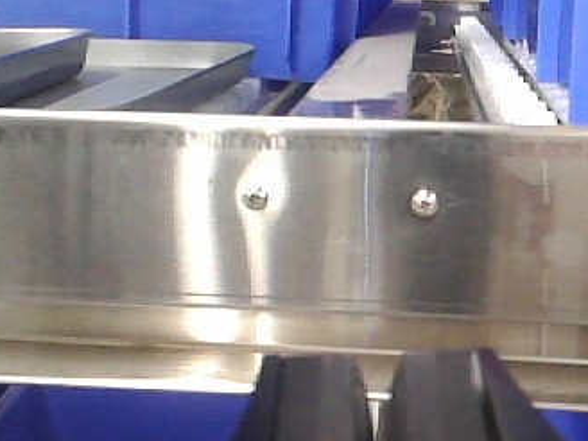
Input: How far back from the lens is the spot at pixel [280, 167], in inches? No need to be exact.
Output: Approximately 11 in.
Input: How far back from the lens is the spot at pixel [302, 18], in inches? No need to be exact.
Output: Approximately 21 in.
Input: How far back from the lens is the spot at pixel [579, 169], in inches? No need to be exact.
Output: Approximately 10 in.
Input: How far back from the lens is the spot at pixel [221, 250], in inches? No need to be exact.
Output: Approximately 12 in.
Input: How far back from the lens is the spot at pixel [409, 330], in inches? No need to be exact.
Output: Approximately 12 in.
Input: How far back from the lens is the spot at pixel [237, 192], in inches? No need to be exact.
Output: Approximately 11 in.
